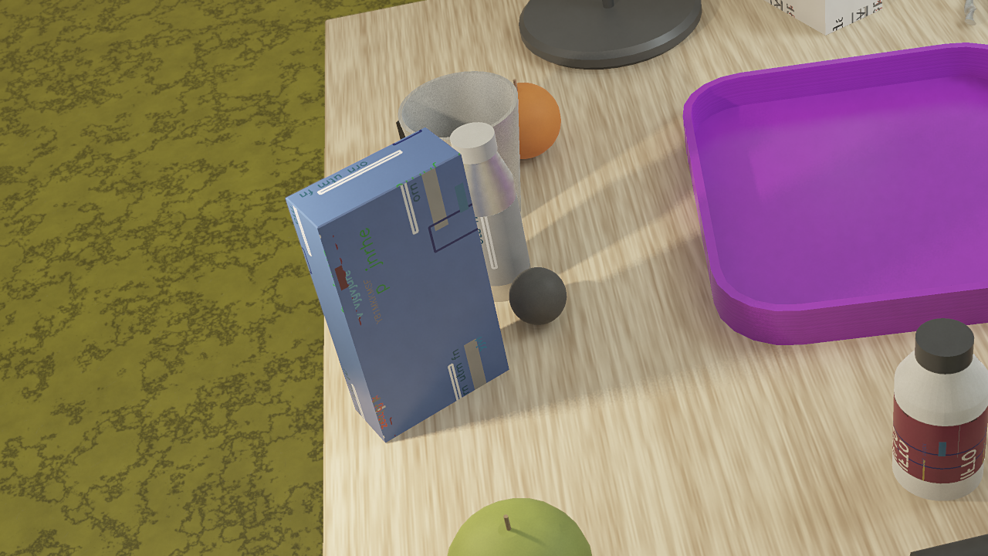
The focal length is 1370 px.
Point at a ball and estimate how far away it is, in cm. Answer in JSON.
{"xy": [537, 296], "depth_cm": 92.3}
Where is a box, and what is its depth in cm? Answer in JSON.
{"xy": [402, 280], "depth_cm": 82.9}
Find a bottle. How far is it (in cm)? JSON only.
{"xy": [493, 206], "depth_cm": 92.3}
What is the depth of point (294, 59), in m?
2.783
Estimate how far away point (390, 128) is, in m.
1.174
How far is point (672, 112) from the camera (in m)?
1.121
